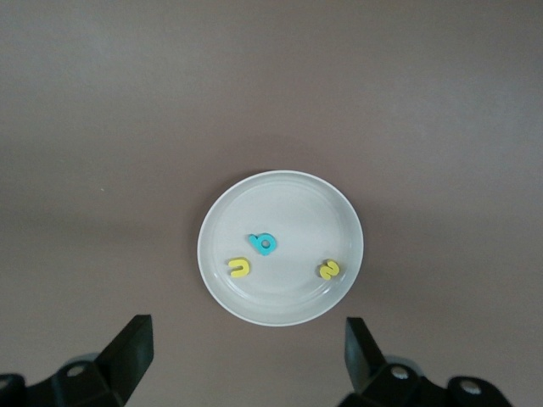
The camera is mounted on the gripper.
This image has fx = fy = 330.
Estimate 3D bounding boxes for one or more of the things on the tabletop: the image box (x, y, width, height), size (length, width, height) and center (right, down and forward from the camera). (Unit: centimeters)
1. white plate: [198, 170, 165, 156]; [19.4, 19.4, 2.0]; [1.2, 5.8, 40.4] cm

